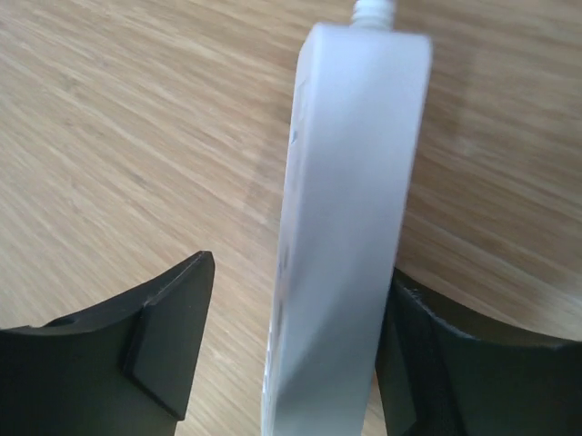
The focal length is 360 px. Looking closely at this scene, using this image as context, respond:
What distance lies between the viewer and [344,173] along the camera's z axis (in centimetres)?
9.9

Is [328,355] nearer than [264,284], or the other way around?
[328,355]

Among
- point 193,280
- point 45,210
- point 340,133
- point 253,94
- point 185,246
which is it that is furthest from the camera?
point 45,210

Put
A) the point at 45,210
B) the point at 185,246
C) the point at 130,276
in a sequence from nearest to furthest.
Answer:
the point at 185,246, the point at 130,276, the point at 45,210

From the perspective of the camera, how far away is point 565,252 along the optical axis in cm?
11.5

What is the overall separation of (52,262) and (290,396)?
0.874 ft

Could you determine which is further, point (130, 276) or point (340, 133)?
point (130, 276)

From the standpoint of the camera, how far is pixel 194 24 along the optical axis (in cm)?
17.8

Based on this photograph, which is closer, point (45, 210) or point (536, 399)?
point (536, 399)

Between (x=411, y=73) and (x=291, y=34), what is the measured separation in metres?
0.079

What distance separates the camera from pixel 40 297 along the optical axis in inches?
12.26

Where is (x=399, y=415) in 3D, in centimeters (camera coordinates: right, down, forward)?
(2.9, 5.4, 9.6)

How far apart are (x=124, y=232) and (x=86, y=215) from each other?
0.043 meters

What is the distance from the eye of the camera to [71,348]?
6.1cm

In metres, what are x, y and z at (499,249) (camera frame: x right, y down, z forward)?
(0.073, 0.011, 0.124)

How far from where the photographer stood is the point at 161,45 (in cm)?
19.2

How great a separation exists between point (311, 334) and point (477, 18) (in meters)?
0.117

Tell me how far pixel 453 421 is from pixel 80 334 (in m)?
0.070

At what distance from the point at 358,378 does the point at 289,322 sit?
1.16 inches

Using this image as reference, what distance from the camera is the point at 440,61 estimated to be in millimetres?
124

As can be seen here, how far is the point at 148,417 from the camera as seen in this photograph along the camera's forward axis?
0.090 m

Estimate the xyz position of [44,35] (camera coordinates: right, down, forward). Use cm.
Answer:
(-17.4, -12.7, 24.7)

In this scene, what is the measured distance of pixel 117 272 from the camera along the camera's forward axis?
24.5cm
